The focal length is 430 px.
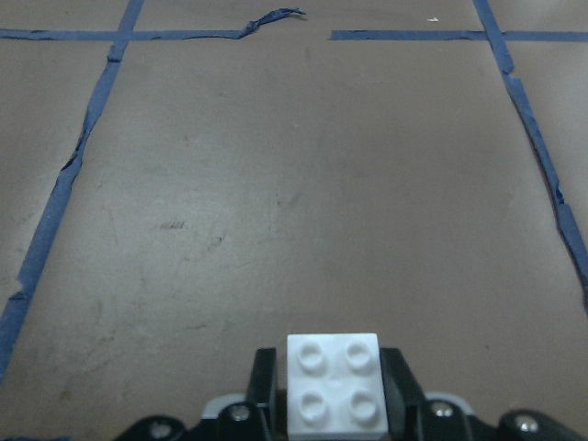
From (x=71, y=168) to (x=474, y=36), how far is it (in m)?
0.257

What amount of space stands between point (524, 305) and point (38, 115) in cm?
26.8

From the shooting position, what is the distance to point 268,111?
9.52 inches

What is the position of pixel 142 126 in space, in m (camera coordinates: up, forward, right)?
(0.052, 0.237, -0.085)

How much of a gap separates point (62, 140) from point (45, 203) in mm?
42

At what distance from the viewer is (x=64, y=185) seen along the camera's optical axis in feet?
0.706

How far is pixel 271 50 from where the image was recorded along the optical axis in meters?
0.272

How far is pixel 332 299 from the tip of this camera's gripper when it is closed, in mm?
32

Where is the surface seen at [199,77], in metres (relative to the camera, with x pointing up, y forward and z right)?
(0.086, 0.258, -0.058)

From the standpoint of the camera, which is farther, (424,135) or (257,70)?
(257,70)

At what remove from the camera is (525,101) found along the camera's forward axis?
24.4 centimetres

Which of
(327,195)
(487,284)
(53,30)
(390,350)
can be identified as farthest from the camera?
(53,30)

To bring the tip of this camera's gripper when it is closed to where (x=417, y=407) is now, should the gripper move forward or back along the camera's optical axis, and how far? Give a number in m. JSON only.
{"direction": "back", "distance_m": 0.044}

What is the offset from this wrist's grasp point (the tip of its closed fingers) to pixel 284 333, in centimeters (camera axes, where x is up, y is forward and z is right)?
(1.2, 1.3, -1.6)

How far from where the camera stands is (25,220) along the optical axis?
20.4cm

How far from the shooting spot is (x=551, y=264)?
0.618 ft

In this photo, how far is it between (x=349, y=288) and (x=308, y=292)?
0.018 meters

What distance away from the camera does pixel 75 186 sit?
0.704 ft

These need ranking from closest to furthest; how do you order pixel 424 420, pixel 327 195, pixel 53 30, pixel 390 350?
pixel 424 420, pixel 390 350, pixel 327 195, pixel 53 30

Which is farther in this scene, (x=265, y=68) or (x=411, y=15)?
(x=411, y=15)

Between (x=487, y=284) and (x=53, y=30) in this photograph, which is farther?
(x=53, y=30)

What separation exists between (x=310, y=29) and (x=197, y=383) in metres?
0.229

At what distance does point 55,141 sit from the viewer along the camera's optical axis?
0.231 meters

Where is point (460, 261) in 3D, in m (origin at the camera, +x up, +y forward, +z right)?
(-0.018, 0.190, 0.073)

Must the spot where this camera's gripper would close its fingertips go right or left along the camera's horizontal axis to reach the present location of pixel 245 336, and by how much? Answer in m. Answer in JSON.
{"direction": "left", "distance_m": 0.032}

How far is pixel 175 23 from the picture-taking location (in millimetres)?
289

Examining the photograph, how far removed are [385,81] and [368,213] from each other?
9.6 centimetres
